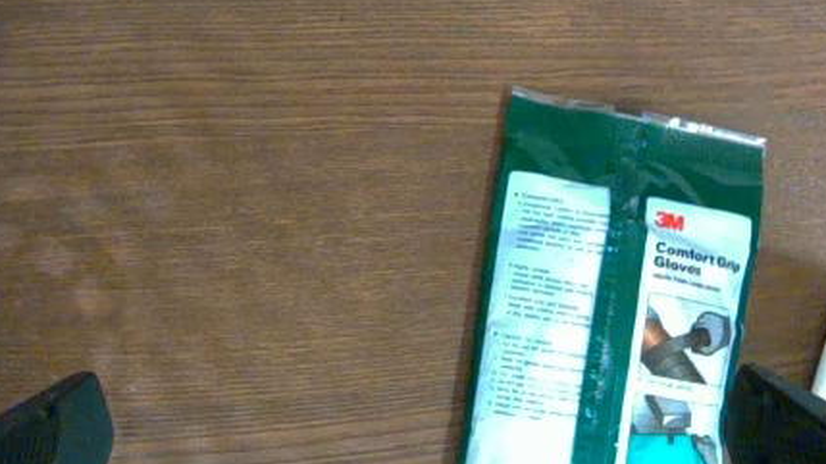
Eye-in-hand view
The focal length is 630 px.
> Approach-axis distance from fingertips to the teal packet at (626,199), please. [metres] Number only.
0.211
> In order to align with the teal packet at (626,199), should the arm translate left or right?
right
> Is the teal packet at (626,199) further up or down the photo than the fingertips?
up
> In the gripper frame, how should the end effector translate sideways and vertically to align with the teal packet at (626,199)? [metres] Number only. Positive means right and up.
[0.104, -0.074]
